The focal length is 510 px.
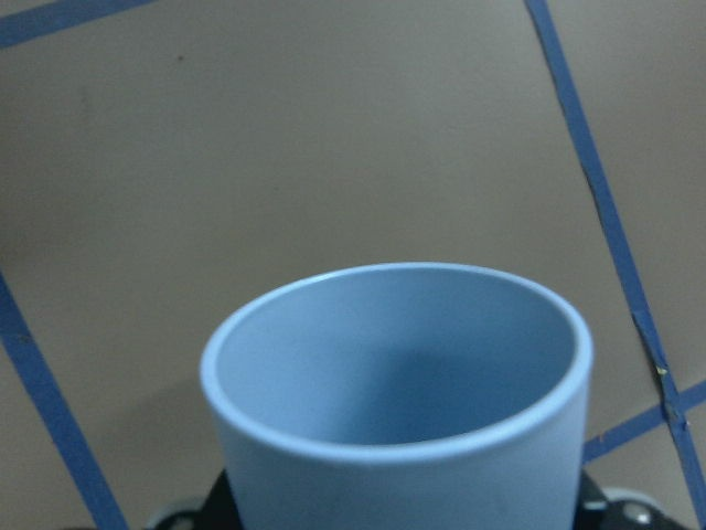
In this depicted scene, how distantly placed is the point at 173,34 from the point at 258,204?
69 millimetres

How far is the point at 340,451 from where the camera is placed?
0.090 metres

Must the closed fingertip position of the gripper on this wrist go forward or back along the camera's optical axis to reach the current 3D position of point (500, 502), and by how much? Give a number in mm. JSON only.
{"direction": "back", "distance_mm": 61}

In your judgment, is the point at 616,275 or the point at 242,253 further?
the point at 616,275

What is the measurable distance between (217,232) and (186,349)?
0.046m

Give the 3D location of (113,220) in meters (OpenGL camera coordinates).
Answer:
(-0.088, 0.017, -0.188)

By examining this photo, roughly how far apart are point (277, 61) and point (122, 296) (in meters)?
0.107

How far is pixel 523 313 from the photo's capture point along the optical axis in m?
0.159

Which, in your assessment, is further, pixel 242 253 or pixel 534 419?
pixel 242 253

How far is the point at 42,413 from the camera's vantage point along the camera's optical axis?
185mm

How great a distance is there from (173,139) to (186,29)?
4.1cm

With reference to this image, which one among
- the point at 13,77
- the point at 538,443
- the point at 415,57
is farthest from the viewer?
the point at 415,57

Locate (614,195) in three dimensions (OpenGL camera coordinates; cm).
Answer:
(11.8, 3.2, -23.3)

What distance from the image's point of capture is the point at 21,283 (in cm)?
18.2

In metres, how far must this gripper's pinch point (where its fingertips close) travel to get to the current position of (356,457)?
0.078

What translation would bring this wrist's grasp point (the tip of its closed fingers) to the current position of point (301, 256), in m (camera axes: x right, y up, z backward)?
(-0.033, 0.062, -0.043)

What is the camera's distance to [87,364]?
18.8 cm

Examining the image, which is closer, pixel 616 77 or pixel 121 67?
pixel 121 67

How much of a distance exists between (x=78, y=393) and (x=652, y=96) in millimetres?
273

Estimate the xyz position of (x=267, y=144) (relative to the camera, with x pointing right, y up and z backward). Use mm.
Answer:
(-34, 48, -198)

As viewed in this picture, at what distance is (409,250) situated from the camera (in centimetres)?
21.2

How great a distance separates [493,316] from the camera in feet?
0.507

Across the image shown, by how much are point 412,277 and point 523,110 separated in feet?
0.356

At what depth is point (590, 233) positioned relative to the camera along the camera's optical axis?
0.231 metres

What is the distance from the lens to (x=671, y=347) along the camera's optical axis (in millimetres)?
243

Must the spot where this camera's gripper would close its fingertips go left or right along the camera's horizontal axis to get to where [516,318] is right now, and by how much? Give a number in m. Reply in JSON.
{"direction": "right", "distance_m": 0.038}

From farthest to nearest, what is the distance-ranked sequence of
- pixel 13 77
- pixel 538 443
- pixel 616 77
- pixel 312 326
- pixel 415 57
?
pixel 616 77 → pixel 415 57 → pixel 13 77 → pixel 312 326 → pixel 538 443
